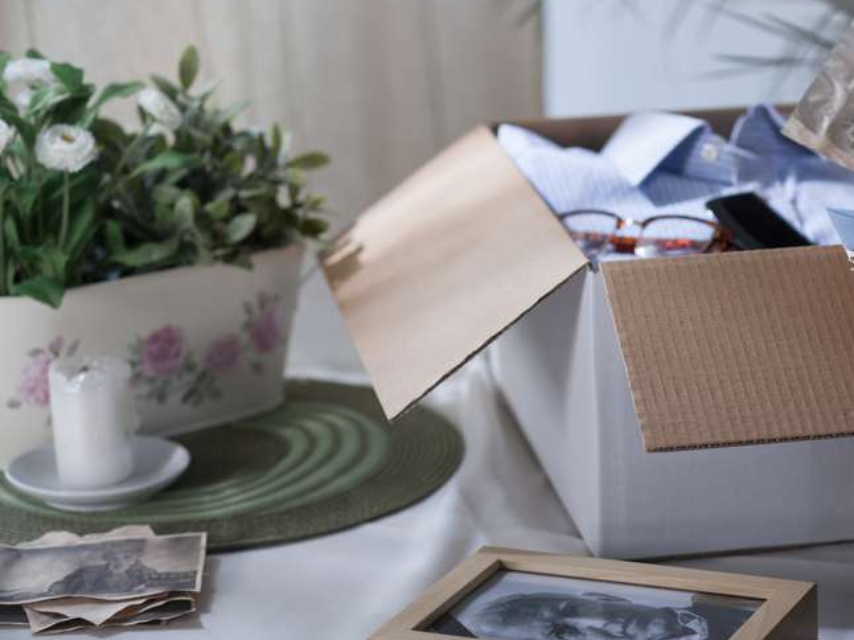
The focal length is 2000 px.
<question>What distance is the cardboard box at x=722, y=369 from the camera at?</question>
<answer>1199 mm</answer>
